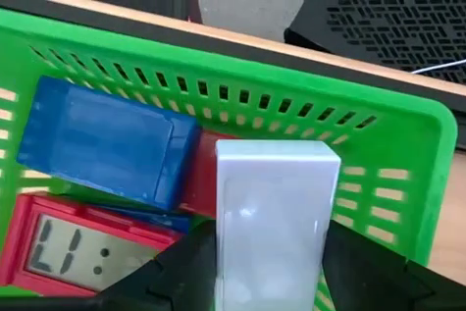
**Whats the length of the blue block seen at column 105, row 141**
About 5.8 cm.

**Any idea how wide the blue block seen at column 105, row 141 is?**
About 3.4 cm.

**How far into the scene is the blue block seen at column 105, row 141, counting from the camera?**
About 11.5 cm.

